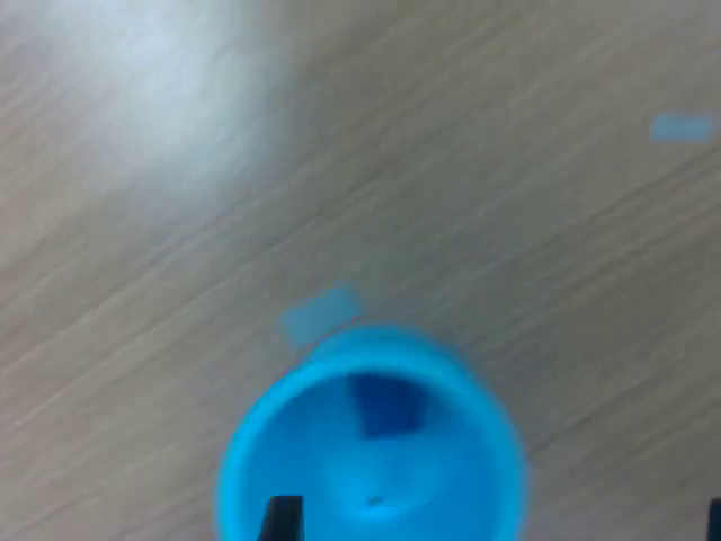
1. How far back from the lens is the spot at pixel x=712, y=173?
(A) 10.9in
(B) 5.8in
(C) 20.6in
(A) 10.9in
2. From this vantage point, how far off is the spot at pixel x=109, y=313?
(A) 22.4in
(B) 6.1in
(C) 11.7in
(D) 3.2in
(C) 11.7in
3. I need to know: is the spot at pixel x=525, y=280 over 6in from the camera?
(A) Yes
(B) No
(A) Yes
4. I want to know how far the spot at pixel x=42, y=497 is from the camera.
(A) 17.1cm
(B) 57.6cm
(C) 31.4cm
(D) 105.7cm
(C) 31.4cm
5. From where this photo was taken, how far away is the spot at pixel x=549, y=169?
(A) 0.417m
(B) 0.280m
(B) 0.280m
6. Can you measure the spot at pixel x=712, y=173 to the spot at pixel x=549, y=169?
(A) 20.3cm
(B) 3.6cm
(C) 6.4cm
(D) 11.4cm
(C) 6.4cm
